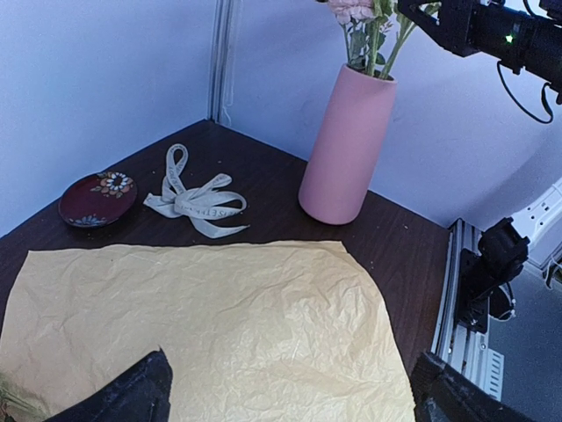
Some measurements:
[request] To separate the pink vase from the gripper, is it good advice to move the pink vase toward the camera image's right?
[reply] yes
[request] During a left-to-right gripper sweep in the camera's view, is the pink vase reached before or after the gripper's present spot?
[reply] after
